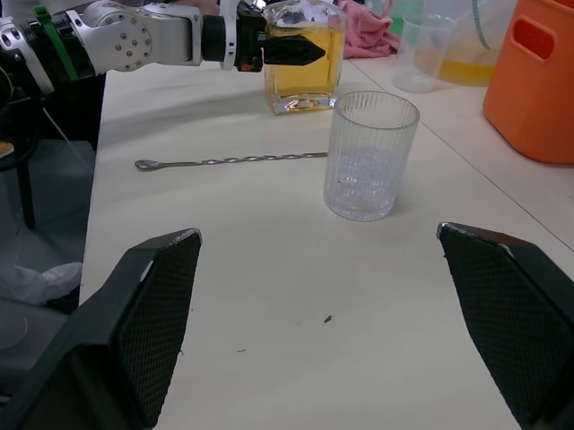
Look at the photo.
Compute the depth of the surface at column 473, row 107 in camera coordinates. Approximately 0.496 metres.
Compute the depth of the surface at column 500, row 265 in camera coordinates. Approximately 0.075 metres.
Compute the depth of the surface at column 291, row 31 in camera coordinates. Approximately 0.394 metres.
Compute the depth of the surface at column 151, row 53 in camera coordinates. Approximately 0.366 metres.
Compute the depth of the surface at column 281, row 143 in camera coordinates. Approximately 0.403 metres.
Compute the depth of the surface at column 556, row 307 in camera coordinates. Approximately 0.061 metres.
